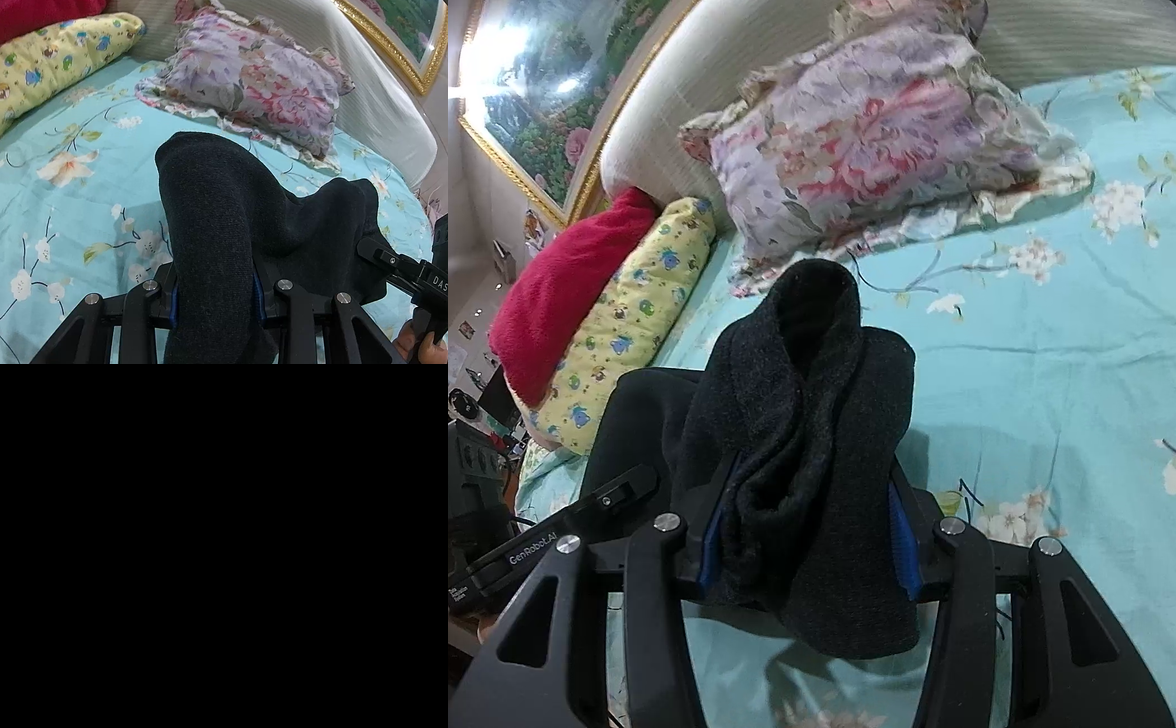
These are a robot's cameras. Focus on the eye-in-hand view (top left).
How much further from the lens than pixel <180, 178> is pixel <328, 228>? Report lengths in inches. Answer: The front-to-back separation from pixel <180, 178> back to pixel <328, 228> is 1.6 inches.
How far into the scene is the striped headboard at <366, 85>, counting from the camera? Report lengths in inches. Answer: The depth of the striped headboard at <366, 85> is 16.2 inches.
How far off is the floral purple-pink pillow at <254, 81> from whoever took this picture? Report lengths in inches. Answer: Judging by eye, the floral purple-pink pillow at <254, 81> is 12.9 inches from the camera.
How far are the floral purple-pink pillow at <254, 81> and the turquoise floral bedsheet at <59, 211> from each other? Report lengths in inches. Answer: The actual distance between the floral purple-pink pillow at <254, 81> and the turquoise floral bedsheet at <59, 211> is close to 13.7 inches.
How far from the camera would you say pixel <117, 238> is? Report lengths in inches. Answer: The camera sees pixel <117, 238> at a depth of 6.1 inches.
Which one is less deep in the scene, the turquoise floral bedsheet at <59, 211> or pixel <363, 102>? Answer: Of the turquoise floral bedsheet at <59, 211> and pixel <363, 102>, nearest the camera position is the turquoise floral bedsheet at <59, 211>.
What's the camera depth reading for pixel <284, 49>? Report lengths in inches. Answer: The distance between the camera and pixel <284, 49> comes out to 12.7 inches.
